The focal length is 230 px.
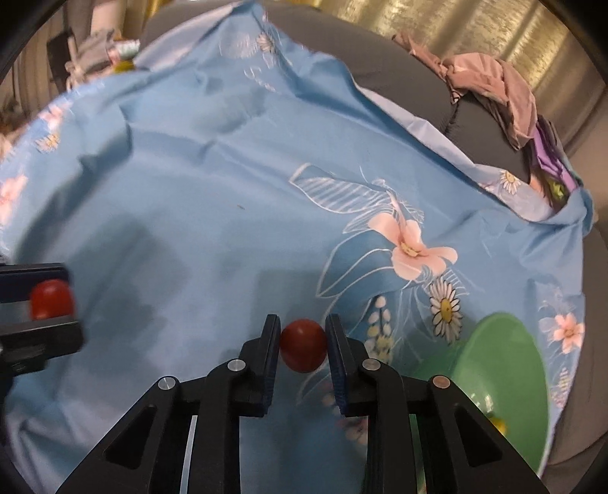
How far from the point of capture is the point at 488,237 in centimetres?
31.0

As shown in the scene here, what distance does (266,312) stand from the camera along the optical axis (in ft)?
0.505

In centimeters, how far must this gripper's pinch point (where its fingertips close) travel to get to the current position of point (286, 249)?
7.3

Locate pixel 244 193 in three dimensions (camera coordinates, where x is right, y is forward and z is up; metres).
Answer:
(-0.051, 0.196, 0.059)

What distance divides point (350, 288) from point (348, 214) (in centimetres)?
7.0

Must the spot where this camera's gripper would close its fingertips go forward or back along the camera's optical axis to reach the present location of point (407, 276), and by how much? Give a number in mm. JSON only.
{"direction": "forward", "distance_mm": 30}

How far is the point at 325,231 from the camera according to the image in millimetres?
198

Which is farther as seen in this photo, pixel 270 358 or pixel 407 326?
pixel 407 326

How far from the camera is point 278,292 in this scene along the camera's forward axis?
0.164 meters

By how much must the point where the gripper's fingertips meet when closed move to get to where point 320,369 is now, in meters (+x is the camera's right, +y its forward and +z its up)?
(0.010, 0.005, -0.032)

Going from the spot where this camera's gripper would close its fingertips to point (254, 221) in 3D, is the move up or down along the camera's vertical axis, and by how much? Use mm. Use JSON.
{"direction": "up", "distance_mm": 68}

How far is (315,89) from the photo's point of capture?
0.340m

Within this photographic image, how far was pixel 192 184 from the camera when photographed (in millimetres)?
187

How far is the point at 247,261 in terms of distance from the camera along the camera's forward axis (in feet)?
0.554

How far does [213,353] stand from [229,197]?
0.130m

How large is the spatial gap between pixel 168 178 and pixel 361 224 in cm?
18.1

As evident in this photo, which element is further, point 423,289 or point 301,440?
point 423,289

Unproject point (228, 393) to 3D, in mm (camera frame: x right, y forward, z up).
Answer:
(-24, 64, -42)

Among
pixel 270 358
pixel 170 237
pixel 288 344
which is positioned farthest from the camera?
pixel 170 237

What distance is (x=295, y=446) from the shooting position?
10.3 cm

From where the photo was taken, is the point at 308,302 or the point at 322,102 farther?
the point at 322,102

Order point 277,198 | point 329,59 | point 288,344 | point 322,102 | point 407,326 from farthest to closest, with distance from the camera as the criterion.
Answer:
point 322,102
point 329,59
point 277,198
point 407,326
point 288,344

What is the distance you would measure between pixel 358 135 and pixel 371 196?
19.8cm

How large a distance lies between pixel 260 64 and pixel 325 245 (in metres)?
0.399

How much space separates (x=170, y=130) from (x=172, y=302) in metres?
0.162

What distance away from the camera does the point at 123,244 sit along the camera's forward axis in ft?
0.460

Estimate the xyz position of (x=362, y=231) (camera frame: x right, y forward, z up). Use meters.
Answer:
(0.049, 0.186, 0.023)
